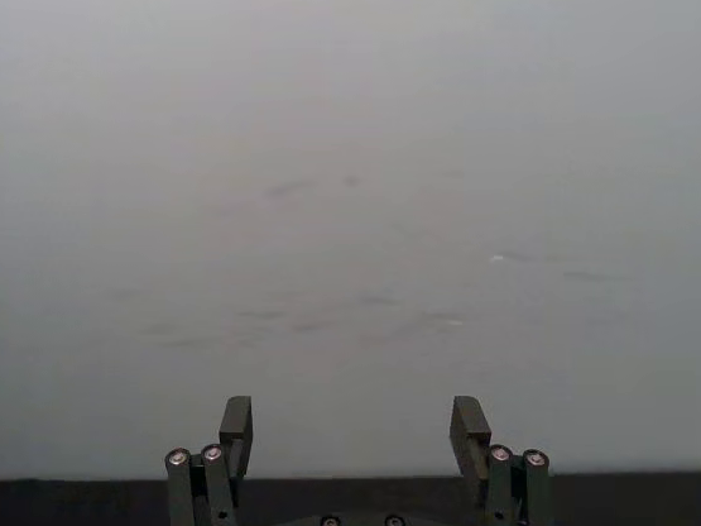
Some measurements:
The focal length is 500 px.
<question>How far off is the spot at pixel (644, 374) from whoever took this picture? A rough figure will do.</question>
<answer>39 cm.</answer>
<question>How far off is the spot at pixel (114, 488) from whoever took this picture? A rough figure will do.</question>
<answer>53 cm.</answer>
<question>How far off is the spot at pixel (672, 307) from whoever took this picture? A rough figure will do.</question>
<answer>36 cm.</answer>
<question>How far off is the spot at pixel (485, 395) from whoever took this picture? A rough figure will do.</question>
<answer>42 cm.</answer>
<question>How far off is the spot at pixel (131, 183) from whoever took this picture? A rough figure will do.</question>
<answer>39 cm.</answer>
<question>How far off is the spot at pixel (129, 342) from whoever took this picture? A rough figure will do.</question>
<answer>46 cm.</answer>
